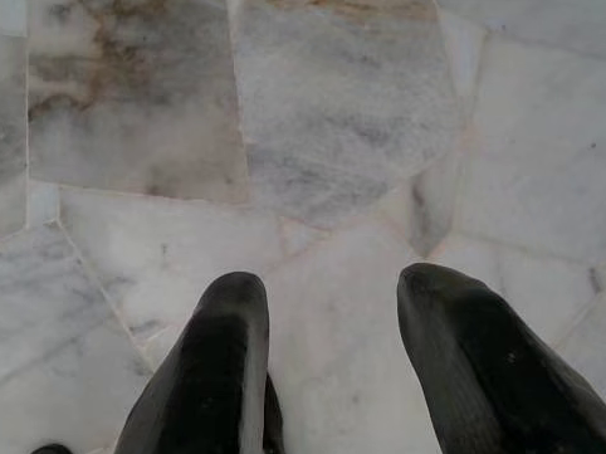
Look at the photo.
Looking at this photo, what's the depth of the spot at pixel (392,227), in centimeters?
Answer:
72.4 centimeters
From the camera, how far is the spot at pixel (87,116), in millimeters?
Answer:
744 millimeters
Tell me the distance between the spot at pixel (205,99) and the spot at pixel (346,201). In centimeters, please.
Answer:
25.9 centimeters
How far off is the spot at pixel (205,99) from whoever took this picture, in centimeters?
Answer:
75.3 centimeters
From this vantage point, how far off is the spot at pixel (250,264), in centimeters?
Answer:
70.6 centimeters
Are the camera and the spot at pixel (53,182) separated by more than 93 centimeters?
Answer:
No
